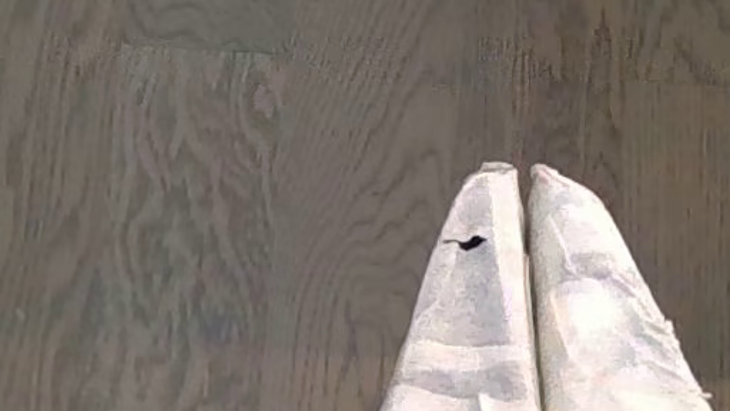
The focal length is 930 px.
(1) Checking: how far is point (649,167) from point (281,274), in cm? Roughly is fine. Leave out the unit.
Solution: 29
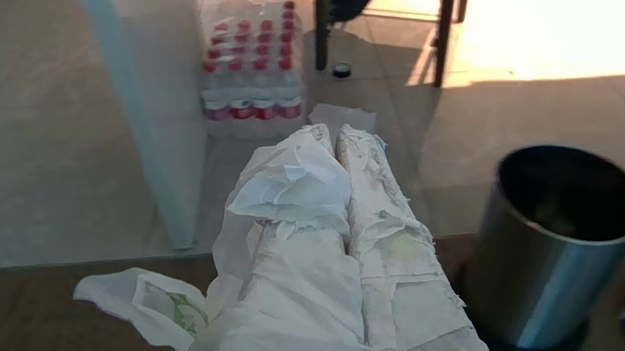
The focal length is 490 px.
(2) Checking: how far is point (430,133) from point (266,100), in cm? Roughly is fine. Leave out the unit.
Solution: 42
